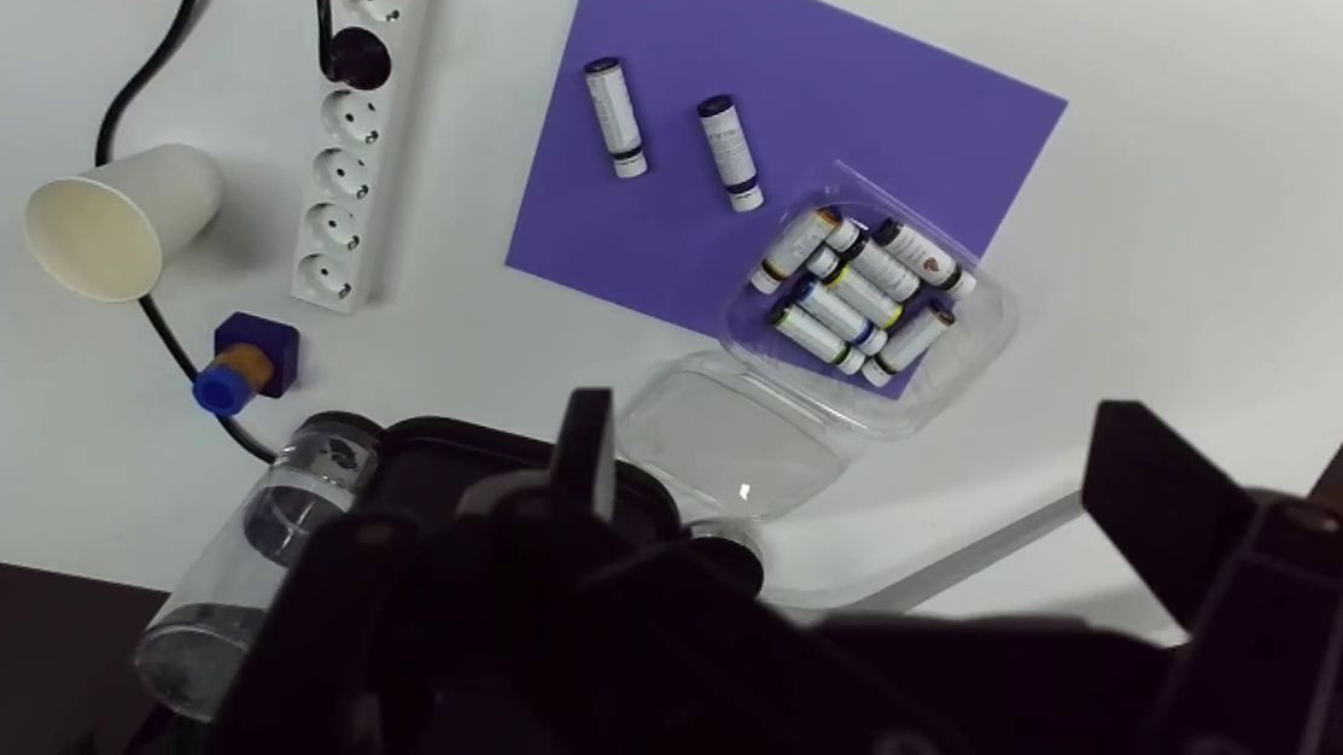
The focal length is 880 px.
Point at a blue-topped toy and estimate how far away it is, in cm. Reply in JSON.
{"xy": [253, 367], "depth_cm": 67.8}
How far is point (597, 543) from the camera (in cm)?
10.7
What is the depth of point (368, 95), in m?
0.58
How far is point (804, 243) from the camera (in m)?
0.62
